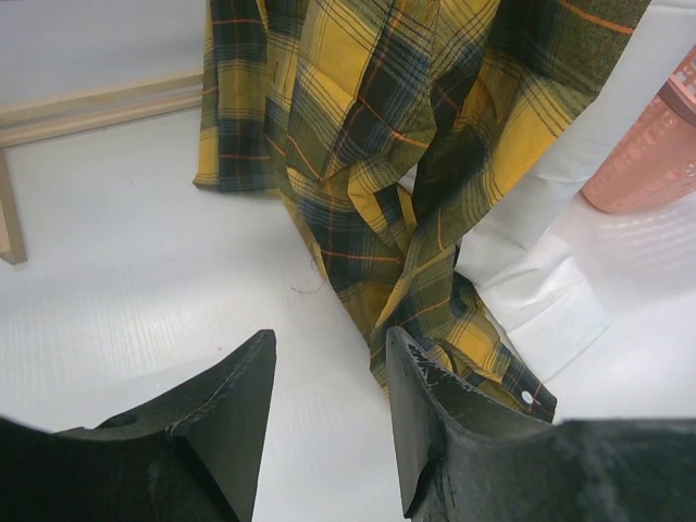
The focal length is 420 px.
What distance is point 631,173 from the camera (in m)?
0.445

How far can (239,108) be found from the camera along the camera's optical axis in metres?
0.422

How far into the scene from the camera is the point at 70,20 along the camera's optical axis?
504 millimetres

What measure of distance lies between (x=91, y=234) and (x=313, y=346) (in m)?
0.238

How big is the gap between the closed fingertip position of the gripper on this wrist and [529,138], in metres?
0.144

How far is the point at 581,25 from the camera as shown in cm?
17.7

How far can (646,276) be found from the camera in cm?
48.9

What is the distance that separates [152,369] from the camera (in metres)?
0.362

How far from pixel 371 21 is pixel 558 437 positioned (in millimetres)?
206

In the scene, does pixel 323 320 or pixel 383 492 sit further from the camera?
pixel 323 320

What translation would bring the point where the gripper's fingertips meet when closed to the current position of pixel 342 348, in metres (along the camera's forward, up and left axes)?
(0.248, -0.053, 0.003)

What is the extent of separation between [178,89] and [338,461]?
1.352 ft

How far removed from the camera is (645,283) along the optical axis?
0.485 meters

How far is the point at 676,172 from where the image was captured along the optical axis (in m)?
0.418

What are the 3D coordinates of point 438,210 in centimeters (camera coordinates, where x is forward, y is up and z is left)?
(27.7, 3.6, -5.6)

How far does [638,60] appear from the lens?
257 millimetres

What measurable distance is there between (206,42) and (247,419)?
17.00 inches

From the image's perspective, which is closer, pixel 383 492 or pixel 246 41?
pixel 383 492

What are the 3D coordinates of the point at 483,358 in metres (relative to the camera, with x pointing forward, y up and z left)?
(0.401, -0.089, -0.123)

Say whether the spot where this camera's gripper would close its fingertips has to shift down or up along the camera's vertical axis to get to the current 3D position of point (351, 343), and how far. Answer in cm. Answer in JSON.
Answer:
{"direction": "down", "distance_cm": 4.9}

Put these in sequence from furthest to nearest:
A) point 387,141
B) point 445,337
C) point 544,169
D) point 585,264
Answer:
point 585,264, point 445,337, point 544,169, point 387,141

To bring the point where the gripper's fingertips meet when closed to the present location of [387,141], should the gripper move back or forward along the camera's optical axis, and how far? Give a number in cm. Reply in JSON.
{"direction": "forward", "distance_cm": 7.1}

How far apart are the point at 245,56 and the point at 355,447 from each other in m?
0.387

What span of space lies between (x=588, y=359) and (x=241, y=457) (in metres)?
0.432

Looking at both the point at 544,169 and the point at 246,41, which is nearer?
the point at 544,169

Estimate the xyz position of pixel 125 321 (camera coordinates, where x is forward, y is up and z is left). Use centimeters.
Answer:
(37.4, -5.0, 20.3)

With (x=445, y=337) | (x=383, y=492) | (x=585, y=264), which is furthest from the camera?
(x=585, y=264)
